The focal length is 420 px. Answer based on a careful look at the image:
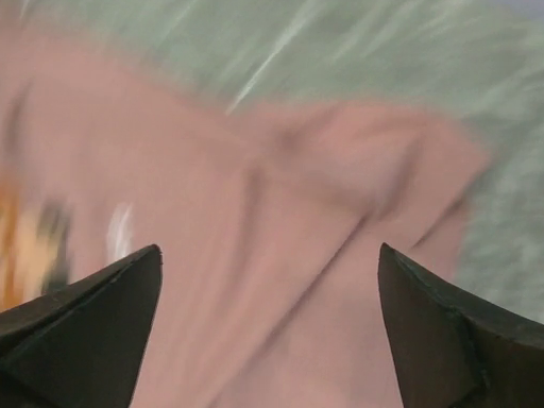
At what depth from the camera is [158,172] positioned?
12.81 inches

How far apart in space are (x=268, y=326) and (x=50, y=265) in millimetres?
174

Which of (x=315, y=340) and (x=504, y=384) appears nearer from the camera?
(x=504, y=384)

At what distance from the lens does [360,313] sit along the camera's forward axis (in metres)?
0.319

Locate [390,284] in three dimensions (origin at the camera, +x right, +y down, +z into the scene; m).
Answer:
(0.037, 0.025, 0.130)

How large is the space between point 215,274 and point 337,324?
0.332ft

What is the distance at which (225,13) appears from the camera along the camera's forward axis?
0.328 m

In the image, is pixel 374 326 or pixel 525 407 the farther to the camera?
pixel 374 326

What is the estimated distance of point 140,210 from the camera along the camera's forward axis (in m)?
0.324

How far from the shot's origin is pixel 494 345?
0.214 ft

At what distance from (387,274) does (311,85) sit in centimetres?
22.3

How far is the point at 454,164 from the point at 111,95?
27.3 centimetres

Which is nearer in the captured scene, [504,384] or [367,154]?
[504,384]

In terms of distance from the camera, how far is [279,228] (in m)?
0.322

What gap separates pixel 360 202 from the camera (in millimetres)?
321

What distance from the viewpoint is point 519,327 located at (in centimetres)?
7.6

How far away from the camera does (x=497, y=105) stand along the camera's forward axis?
1.054 ft

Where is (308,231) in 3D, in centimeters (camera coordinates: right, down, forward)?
(2.8, 2.1, 32.1)

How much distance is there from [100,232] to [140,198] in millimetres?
40

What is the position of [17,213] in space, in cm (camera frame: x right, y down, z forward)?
(-19.7, 0.7, 32.5)

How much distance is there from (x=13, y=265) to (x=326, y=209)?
9.65 inches
